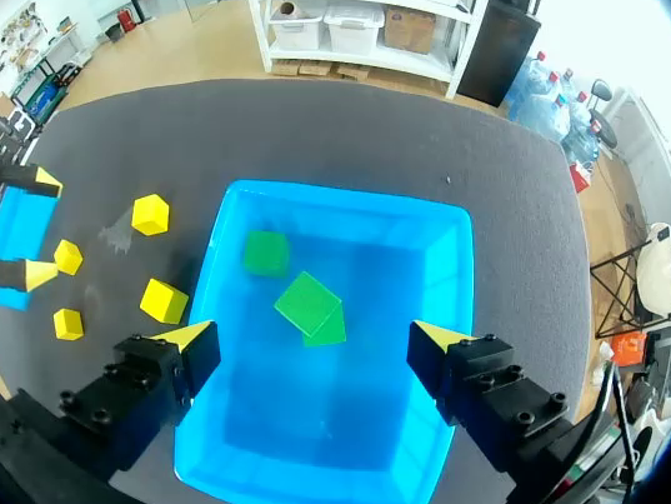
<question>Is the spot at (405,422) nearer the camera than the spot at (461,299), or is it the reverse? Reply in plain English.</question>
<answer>Checking the spot at (405,422) against the spot at (461,299), the one with less depth is the spot at (461,299).</answer>
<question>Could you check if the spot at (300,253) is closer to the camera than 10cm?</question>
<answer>No</answer>
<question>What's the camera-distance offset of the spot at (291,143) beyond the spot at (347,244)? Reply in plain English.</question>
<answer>Depth-wise, the spot at (291,143) exceeds the spot at (347,244) by 4.1cm.</answer>
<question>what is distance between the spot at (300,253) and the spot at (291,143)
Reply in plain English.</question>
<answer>Measured point to point, the spot at (300,253) and the spot at (291,143) are 12.6cm apart.</answer>
